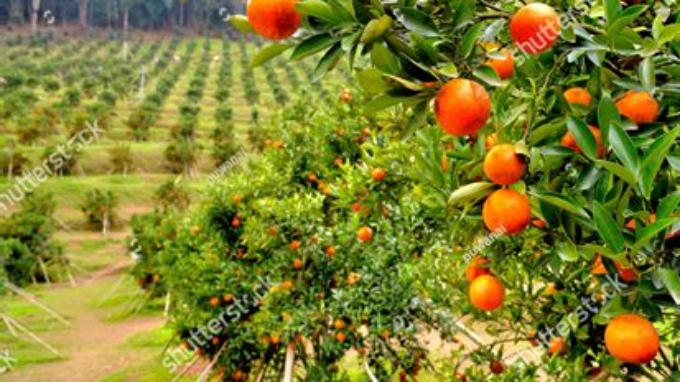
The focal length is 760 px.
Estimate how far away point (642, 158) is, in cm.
81.0
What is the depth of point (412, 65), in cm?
80.0
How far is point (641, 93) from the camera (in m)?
0.854
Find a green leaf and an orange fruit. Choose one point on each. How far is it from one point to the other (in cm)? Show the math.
Green leaf: at (656, 160), depth ≈ 80.3 cm
Orange fruit: at (274, 10), depth ≈ 77.6 cm
Offset in the image plane ≈ 43.0 cm
Depth offset = 80.3 − 77.6 = 2.7 cm
Total distance = √(offset in the image plane² + depth offset²) = √(43.0² + 2.7²) = 43.1 cm
